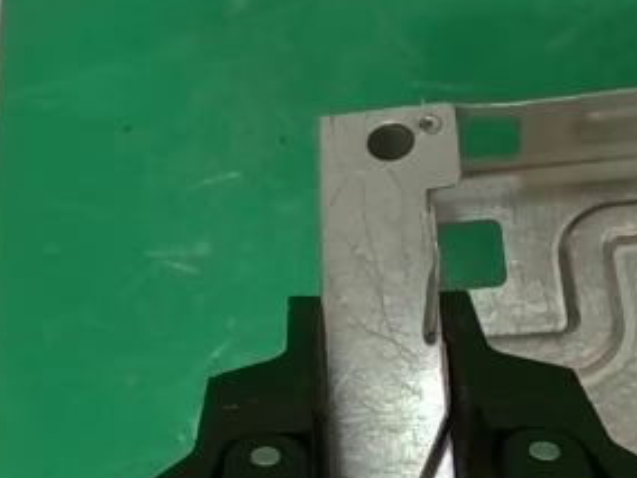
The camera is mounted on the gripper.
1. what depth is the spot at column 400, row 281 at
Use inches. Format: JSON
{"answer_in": 6.1}
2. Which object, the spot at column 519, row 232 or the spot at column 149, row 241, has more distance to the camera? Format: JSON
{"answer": "spot at column 149, row 241"}
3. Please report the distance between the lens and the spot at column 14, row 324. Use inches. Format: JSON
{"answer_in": 10.4}
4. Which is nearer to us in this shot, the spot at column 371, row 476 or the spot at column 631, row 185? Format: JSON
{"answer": "spot at column 371, row 476"}
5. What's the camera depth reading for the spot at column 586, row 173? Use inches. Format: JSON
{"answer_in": 7.6}
